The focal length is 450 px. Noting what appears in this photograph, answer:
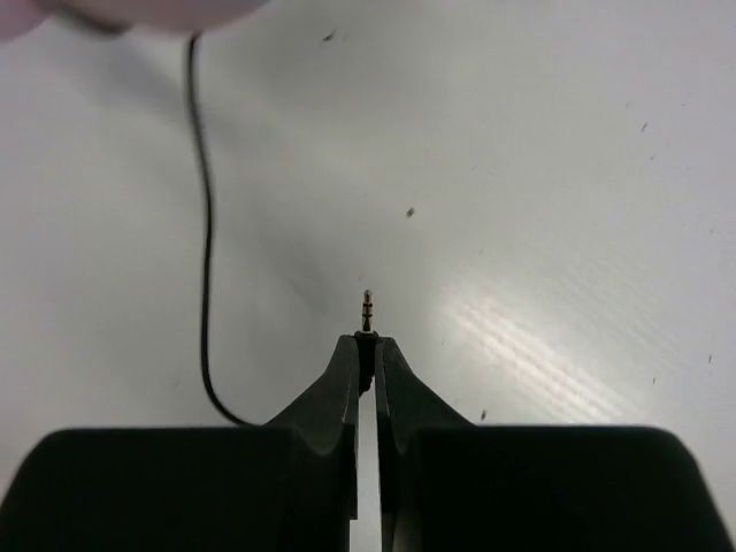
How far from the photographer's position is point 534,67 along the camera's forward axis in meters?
0.222

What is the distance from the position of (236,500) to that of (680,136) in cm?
25.6

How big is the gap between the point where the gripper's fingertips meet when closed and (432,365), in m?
0.081

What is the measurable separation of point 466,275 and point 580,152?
82 millimetres

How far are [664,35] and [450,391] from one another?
20.2 centimetres

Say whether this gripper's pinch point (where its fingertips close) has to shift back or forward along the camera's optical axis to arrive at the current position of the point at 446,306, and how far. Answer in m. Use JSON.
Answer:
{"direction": "forward", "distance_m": 0.073}

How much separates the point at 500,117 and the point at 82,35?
226 mm

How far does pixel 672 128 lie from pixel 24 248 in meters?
0.336

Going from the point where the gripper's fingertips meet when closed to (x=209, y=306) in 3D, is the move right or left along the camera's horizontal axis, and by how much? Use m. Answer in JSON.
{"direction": "left", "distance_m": 0.082}

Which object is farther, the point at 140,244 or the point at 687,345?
the point at 140,244

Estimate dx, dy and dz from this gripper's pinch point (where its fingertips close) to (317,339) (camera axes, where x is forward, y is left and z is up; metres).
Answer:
(0.077, 0.026, -0.007)

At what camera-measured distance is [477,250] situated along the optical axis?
221 millimetres

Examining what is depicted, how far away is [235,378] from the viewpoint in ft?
0.748

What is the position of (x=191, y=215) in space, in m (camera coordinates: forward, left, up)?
(0.233, 0.095, 0.034)

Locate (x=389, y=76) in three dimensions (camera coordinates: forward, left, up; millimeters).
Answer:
(227, -6, 104)

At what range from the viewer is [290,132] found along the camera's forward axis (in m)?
0.230

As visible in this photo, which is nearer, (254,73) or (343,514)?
(343,514)

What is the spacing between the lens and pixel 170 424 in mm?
229

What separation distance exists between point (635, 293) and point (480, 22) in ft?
0.505

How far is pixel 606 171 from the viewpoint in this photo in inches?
8.57

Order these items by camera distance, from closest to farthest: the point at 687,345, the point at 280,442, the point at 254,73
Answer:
the point at 280,442
the point at 687,345
the point at 254,73

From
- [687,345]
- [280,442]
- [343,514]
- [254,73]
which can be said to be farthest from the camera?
[254,73]

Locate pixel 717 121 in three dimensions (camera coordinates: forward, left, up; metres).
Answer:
(0.214, -0.163, 0.077)

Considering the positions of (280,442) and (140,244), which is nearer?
(280,442)

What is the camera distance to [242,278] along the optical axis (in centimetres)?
23.0

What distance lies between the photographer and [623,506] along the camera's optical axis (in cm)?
3.0

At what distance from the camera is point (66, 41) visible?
9.48 inches
